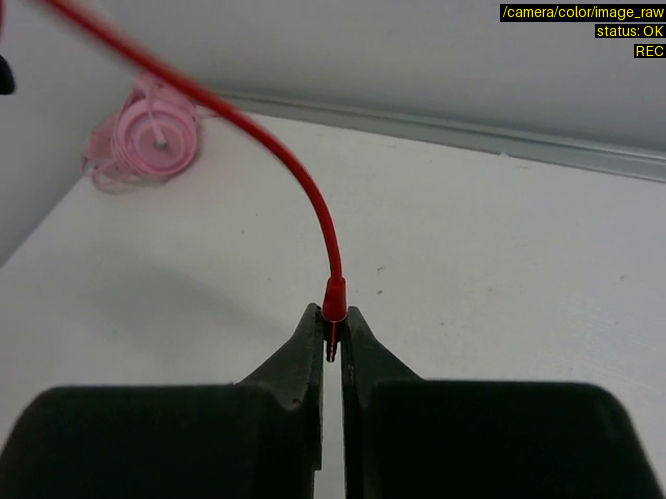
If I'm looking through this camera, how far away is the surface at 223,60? about 68.9 centimetres
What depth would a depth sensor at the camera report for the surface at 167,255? about 52.7 centimetres
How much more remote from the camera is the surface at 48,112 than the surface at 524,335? about 30.7 centimetres
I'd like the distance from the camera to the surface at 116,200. about 61.9 centimetres
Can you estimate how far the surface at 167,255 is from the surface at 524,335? about 42.7 centimetres
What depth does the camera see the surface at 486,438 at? about 3.0 centimetres
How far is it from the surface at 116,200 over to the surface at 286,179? about 28.4 centimetres
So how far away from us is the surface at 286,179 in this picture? about 53.5 centimetres
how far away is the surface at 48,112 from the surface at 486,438 about 82.6 centimetres
